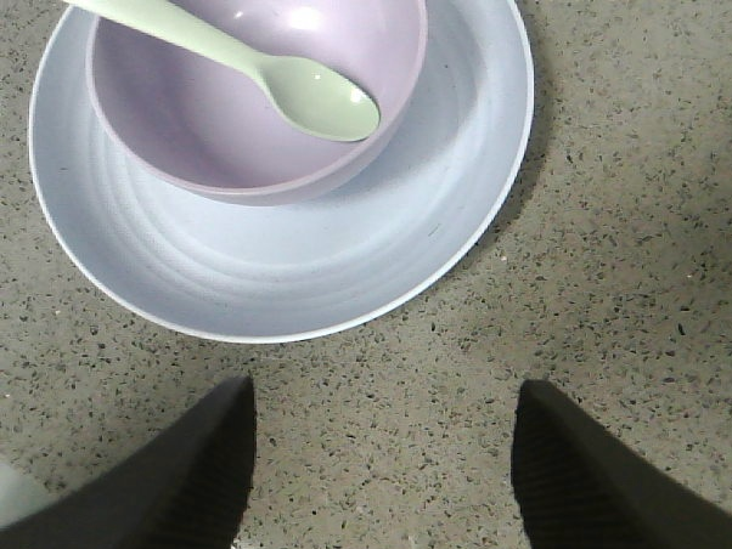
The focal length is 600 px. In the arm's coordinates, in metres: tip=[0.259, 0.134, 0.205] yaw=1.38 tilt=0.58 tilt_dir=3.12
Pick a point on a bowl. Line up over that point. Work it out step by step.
Bowl: at (187, 115)
Going straight down, the gripper lands at: (415, 406)
Gap right in the image ~ -0.103 m
Gap up in the image ~ 0.126 m
Image right, in the arm's axes = (cos(yaw), sin(yaw)) = (cos(1.38), sin(1.38)) = (0.190, 0.982)
Image up, in the arm's axes = (-sin(yaw), cos(yaw)) = (-0.982, 0.190)
Move = gap right * image right + gap up * image up = -0.103 * (0.190, 0.982) + 0.126 * (-0.982, 0.190) = (-0.143, -0.077) m
New position = tip + move = (0.259, 0.134) + (-0.143, -0.077) = (0.116, 0.057) m
Length of the move = sqrt((-0.143)**2 + (-0.077)**2) = 0.162 m
Already lined up (within 0.02 m)? 0.162 >= 0.02, so no
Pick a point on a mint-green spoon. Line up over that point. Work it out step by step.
Mint-green spoon: at (314, 97)
Going straight down, the gripper lands at: (415, 406)
Gap right in the image ~ -0.046 m
Gap up in the image ~ 0.135 m
Image right, in the arm's axes = (cos(yaw), sin(yaw)) = (cos(1.38), sin(1.38)) = (0.190, 0.982)
Image up, in the arm's axes = (-sin(yaw), cos(yaw)) = (-0.982, 0.190)
Move = gap right * image right + gap up * image up = -0.046 * (0.190, 0.982) + 0.135 * (-0.982, 0.190) = (-0.141, -0.020) m
New position = tip + move = (0.259, 0.134) + (-0.141, -0.020) = (0.118, 0.114) m
Length of the move = sqrt((-0.141)**2 + (-0.020)**2) = 0.142 m
Already lined up (within 0.02 m)? 0.142 >= 0.02, so no
